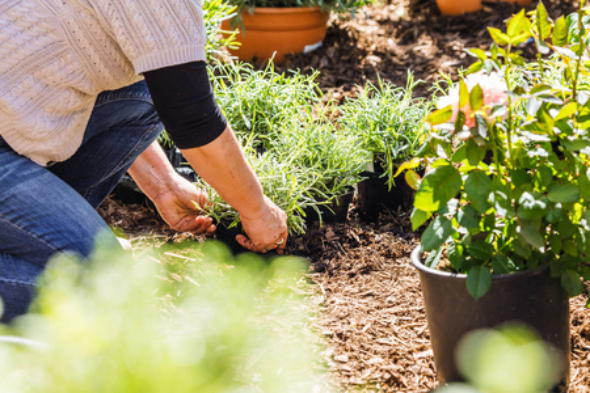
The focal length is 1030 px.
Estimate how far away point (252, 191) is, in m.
1.807
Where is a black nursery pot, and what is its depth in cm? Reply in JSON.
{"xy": [493, 312], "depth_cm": 158.6}
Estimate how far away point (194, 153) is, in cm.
173.3
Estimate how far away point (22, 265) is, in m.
1.807
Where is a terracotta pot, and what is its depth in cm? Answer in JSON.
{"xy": [278, 32], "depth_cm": 342.9}
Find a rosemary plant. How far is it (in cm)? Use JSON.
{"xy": [387, 123], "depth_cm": 237.9}
